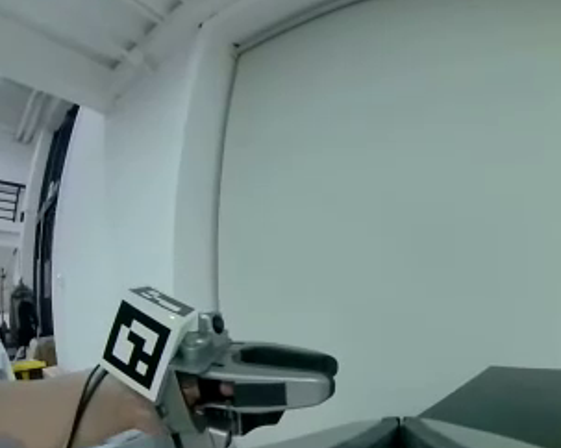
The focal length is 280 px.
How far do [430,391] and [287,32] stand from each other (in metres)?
1.72

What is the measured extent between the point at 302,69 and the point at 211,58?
20.99 inches

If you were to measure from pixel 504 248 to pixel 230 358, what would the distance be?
761 mm

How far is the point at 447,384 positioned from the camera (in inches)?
24.64

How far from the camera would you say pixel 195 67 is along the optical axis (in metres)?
1.43

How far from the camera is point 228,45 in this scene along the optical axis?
1.58 metres

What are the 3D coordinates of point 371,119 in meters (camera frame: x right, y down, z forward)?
(0.299, -0.387, 0.974)

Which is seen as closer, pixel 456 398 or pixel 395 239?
pixel 456 398

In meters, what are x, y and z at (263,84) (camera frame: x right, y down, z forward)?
(-0.110, -0.663, 1.383)

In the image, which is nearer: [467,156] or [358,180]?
[467,156]

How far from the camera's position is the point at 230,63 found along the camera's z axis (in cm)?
156.8

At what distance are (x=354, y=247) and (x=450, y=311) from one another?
380mm

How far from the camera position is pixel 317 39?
125.4 centimetres

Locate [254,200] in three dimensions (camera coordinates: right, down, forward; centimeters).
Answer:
(-10.7, -9.5, 123.0)

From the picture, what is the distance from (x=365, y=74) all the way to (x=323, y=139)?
0.31 m

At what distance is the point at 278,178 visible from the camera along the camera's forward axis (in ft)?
3.85

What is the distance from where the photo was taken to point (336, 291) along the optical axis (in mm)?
916

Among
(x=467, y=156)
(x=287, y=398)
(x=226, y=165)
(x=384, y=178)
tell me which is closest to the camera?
(x=287, y=398)

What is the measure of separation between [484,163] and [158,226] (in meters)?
1.28

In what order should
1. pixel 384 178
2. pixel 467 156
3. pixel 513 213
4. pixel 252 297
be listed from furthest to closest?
1. pixel 252 297
2. pixel 384 178
3. pixel 467 156
4. pixel 513 213

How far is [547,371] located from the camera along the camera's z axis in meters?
0.29

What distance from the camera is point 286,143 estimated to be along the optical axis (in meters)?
1.19
